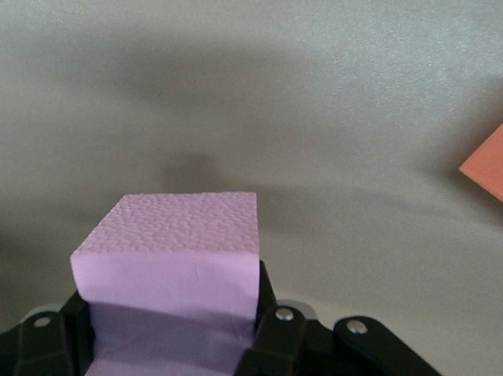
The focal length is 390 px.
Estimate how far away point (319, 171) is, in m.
0.23
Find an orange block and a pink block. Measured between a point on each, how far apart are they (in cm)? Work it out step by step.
Orange block: at (496, 166), depth ≈ 19.8 cm
Pink block: at (166, 270), depth ≈ 12.2 cm
Offset across the image ≈ 16.3 cm
Depth offset = 19.8 − 12.2 = 7.6 cm
Straight-line distance = √(offset across the image² + depth offset²) = √(16.3² + 7.6²) = 18.0 cm
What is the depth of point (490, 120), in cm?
20.6
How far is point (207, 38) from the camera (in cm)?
23.1
